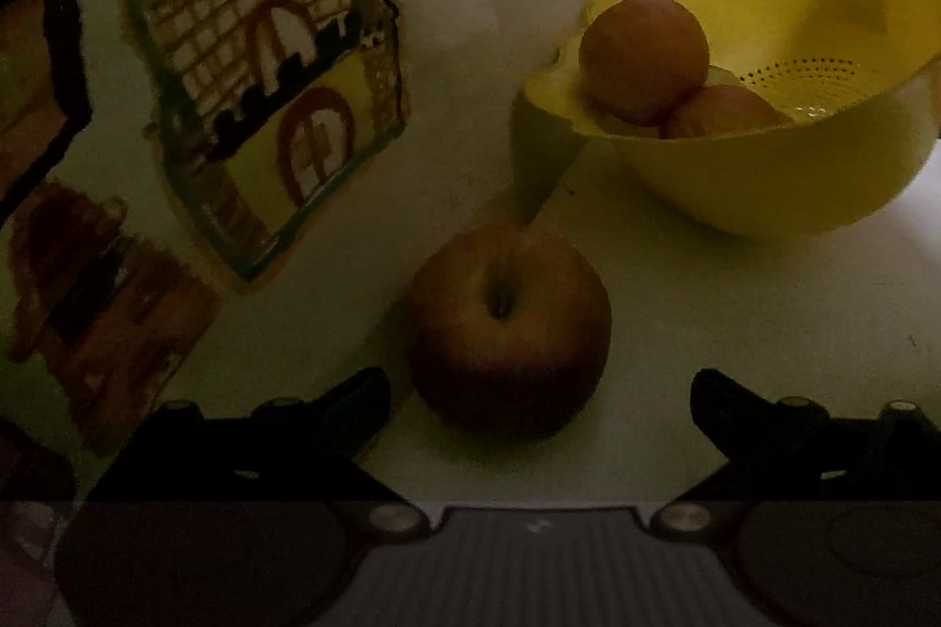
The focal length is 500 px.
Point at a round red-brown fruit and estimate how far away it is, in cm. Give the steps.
Location: (508, 313)
Edges: (485, 432), (525, 229)
Apparent size = √((525 − 485)² + (432 − 229)²) = 207 px
True size ≈ 6.4 cm
Depth = focal length × true size ÷ apparent size = 500 × 6.4 ÷ 207 = 15.5 cm
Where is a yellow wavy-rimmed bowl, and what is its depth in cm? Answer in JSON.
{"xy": [838, 16], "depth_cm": 22.3}
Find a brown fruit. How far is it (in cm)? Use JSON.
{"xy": [720, 110], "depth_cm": 19.8}
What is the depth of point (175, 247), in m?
0.084
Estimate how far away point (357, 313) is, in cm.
14.6
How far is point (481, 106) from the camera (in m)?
0.191
